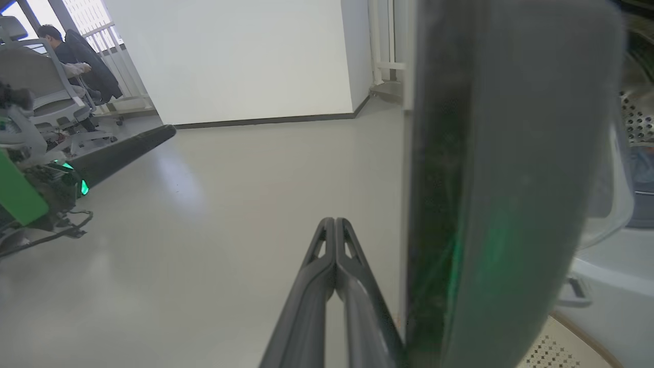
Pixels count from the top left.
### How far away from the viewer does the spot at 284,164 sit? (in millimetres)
About 1192 mm

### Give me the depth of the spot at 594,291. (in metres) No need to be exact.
About 0.31 m

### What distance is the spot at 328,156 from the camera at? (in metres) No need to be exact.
About 1.18 m

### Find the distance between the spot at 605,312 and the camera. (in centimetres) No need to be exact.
About 30 cm

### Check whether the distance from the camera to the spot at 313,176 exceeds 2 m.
No

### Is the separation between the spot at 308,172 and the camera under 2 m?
Yes

